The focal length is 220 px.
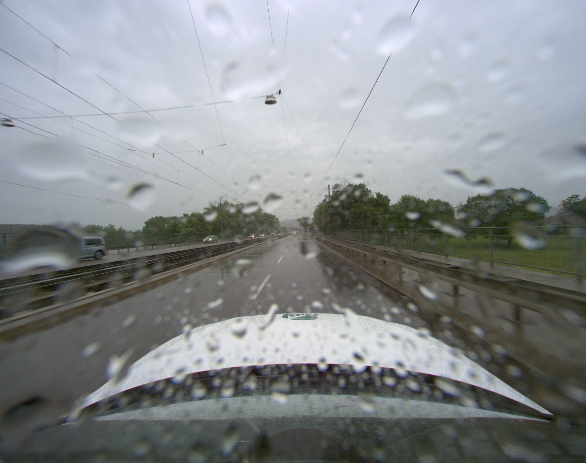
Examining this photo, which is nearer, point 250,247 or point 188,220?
point 250,247

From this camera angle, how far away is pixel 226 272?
8307 mm

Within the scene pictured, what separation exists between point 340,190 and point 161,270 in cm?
3765

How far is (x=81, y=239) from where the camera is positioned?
51.3 ft

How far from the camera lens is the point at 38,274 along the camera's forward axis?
851 cm

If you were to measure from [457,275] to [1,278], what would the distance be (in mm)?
14377

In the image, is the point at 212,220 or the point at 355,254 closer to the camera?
the point at 355,254

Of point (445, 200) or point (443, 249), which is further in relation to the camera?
point (445, 200)

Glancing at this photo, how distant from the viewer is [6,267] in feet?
44.9

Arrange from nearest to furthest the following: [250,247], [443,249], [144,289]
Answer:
[144,289]
[443,249]
[250,247]

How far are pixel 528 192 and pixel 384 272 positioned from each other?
68.7 meters

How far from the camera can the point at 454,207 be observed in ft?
199

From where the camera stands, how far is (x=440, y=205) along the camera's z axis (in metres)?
61.1

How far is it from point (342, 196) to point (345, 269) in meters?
33.5

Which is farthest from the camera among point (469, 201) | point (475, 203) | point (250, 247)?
point (469, 201)

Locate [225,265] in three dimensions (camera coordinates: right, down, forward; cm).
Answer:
(-335, 164, 1027)

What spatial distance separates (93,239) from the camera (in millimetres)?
15564

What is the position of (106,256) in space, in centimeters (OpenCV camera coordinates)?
(-1509, 208, 1735)

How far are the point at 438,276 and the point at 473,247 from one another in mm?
5240

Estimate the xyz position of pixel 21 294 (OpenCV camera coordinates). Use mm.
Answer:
(-6979, 1613, 5552)

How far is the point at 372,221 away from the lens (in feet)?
115

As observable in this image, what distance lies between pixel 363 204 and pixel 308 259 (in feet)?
101

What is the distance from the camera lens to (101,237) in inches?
678
